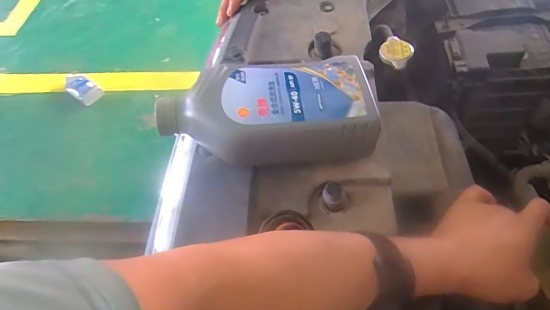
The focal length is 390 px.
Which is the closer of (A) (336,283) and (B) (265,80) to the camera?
(A) (336,283)

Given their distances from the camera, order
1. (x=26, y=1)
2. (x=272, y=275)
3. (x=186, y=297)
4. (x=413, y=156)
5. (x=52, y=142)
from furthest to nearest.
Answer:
(x=26, y=1)
(x=52, y=142)
(x=413, y=156)
(x=272, y=275)
(x=186, y=297)

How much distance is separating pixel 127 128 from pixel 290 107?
59.10 inches

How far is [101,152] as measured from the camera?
1.684 meters

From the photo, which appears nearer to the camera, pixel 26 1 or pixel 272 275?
pixel 272 275

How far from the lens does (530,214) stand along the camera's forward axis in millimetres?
377

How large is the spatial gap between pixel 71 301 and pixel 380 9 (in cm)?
59.2

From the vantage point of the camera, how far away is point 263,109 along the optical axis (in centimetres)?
37.4

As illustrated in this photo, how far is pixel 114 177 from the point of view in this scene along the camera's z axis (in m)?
1.637

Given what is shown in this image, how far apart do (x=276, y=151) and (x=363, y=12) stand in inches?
10.90

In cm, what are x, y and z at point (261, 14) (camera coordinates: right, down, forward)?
(-2.1, -20.8, 58.3)

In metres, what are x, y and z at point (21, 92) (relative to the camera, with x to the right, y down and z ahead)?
(-1.283, -0.317, 1.988)

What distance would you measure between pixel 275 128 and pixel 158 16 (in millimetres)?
2021

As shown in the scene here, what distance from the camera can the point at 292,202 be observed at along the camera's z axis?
39.8cm

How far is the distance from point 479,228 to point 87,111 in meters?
1.826

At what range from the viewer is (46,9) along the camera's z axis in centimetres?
225.6

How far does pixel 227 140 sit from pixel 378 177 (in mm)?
160

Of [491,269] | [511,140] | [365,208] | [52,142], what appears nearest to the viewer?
[491,269]

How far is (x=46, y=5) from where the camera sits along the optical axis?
2282 millimetres

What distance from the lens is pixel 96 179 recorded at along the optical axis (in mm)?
1646

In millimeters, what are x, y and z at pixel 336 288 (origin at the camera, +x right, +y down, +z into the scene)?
(43, 94, 277)

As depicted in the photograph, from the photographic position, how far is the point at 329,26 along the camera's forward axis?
1.778 feet
